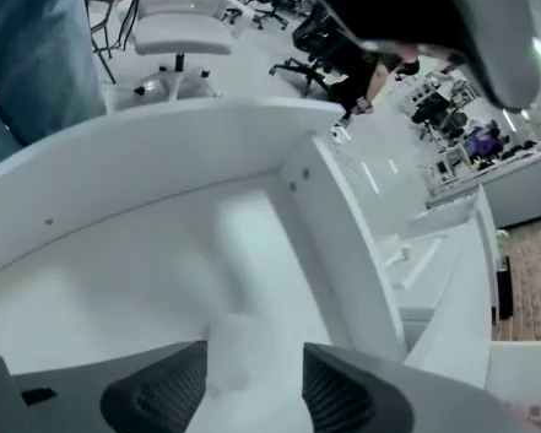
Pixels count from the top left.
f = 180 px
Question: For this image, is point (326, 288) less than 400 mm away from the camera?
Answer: Yes.

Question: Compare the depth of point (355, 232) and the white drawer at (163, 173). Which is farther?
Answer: point (355, 232)

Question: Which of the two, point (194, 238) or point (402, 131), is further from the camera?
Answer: point (402, 131)

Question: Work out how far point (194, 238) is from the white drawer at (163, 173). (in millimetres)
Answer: 73

